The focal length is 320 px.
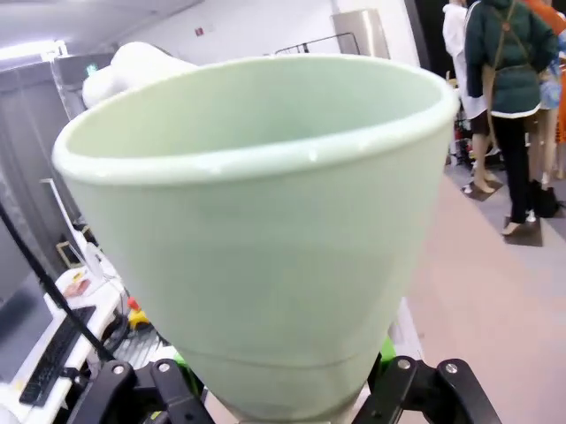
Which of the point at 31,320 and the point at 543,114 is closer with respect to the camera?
the point at 31,320

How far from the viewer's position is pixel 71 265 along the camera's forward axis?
8.637ft

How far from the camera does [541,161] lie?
161.0 cm

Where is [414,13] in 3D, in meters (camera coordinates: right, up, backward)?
(1.567, 2.528, -3.058)

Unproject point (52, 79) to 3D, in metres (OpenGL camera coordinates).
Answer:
(-2.489, 1.542, -2.552)

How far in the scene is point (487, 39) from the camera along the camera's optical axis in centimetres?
119.7

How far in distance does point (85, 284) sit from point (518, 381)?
1.377m

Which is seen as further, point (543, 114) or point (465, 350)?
point (543, 114)

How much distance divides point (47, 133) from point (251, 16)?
2.655 metres

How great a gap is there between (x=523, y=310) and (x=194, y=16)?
425.4 cm

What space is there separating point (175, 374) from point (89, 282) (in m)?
1.287

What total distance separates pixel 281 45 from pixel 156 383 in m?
3.993

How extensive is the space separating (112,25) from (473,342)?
4.225m

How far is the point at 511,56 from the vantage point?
1190 mm

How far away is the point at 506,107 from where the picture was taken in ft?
4.285

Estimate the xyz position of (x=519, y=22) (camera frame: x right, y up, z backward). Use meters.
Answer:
(1.214, 1.037, -1.083)

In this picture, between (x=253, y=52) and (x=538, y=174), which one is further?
(x=253, y=52)

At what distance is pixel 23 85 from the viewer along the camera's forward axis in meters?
2.149

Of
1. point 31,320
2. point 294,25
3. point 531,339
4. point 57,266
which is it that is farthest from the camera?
point 294,25

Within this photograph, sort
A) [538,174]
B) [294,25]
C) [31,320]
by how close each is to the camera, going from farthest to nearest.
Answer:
[294,25] > [538,174] > [31,320]

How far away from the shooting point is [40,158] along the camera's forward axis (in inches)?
93.89

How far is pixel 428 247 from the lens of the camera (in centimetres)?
62.3

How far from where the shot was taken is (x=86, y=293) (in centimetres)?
105.3
